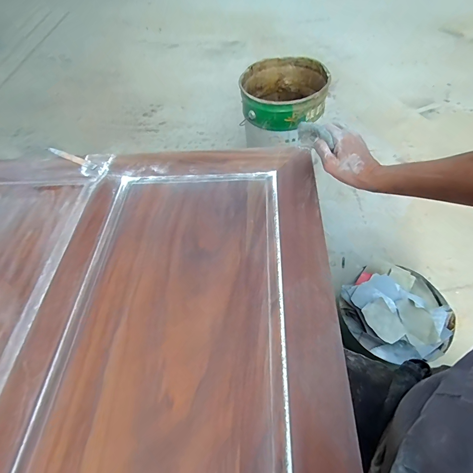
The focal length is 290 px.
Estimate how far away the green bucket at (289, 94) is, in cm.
97.7
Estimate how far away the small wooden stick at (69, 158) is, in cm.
68.8
